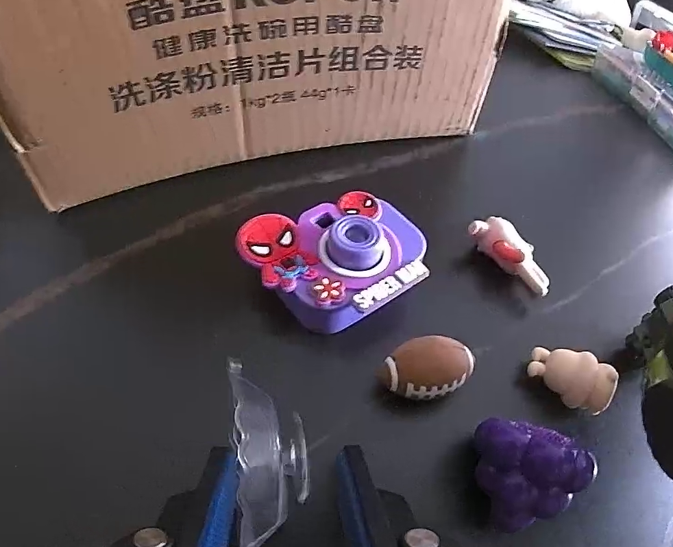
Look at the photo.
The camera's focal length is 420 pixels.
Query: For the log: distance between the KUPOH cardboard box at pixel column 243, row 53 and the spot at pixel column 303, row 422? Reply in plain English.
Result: Close to 14.5 cm.
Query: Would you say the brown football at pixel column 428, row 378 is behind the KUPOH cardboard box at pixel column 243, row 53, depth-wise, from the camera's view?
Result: No.
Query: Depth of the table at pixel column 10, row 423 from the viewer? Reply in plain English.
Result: 11.8 cm or so.
